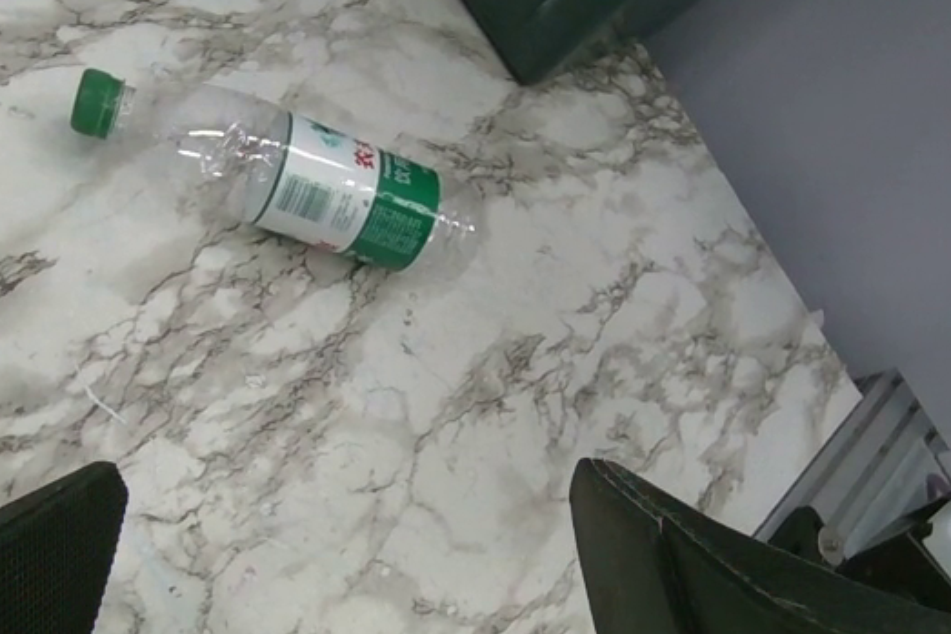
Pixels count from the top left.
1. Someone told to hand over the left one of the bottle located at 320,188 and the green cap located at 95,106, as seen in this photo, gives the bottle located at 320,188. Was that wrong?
Yes
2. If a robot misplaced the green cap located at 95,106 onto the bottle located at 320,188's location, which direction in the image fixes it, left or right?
Left
